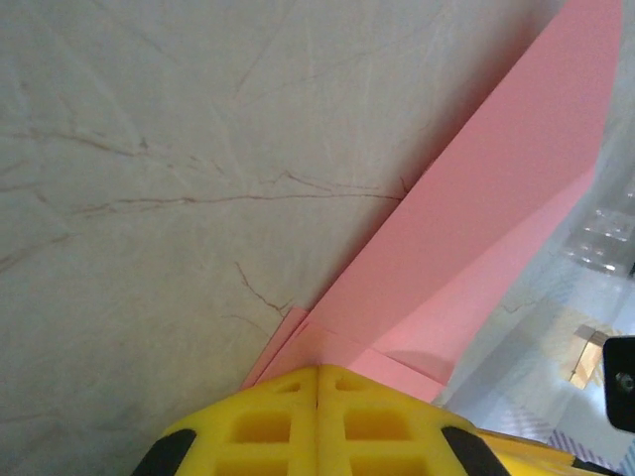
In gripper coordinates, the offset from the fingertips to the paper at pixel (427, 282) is 0.032 m to the right, 0.013 m up and 0.026 m forward.
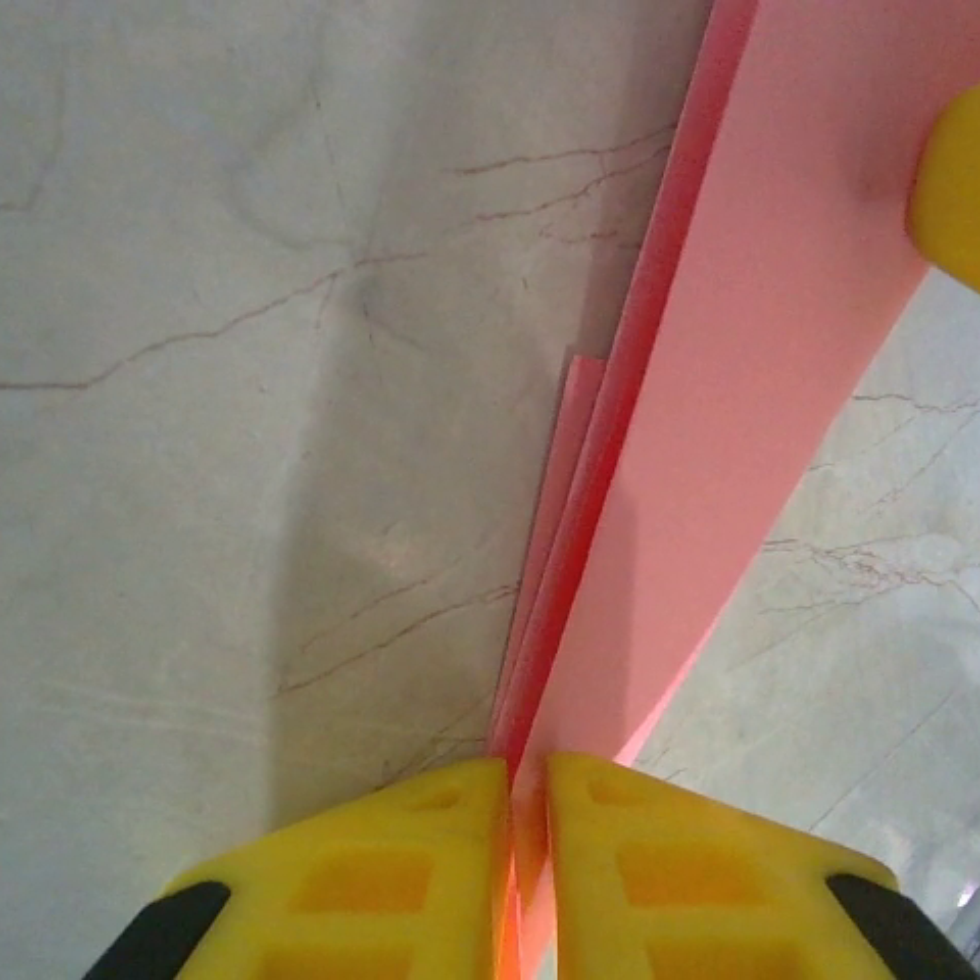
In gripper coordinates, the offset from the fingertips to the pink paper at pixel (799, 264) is 0.034 m to the right, 0.055 m up and 0.032 m forward.
